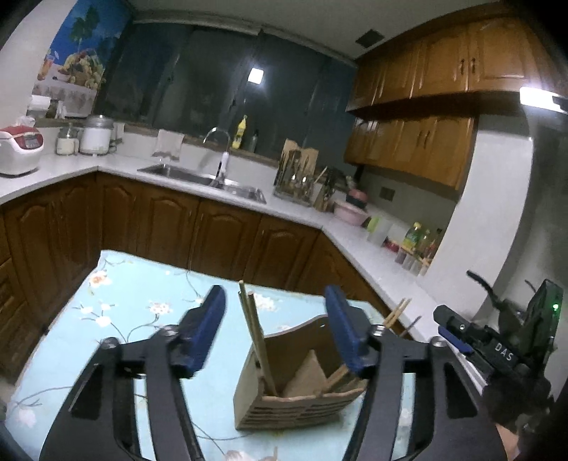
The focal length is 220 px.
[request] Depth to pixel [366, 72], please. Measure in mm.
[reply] 1321 millimetres
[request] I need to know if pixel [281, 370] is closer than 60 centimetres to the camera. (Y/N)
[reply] Y
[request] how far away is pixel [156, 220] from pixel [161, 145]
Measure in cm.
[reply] 70.5 centimetres
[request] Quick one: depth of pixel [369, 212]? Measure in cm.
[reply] 168.9 centimetres
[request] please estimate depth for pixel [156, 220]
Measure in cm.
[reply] 112.8 centimetres
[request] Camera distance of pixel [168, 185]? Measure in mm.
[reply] 1065 millimetres
